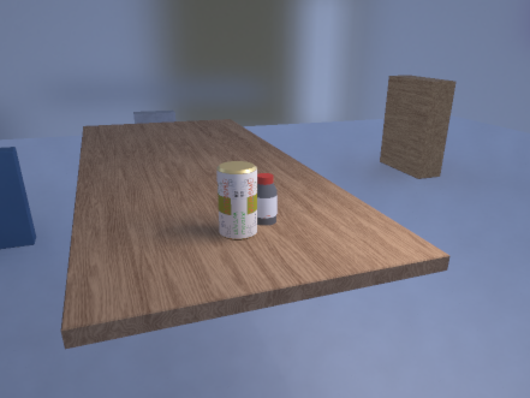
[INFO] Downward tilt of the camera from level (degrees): 20 degrees
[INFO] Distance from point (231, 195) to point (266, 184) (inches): 3.6 inches
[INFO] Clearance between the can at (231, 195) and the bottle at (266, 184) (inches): 0.7 inches
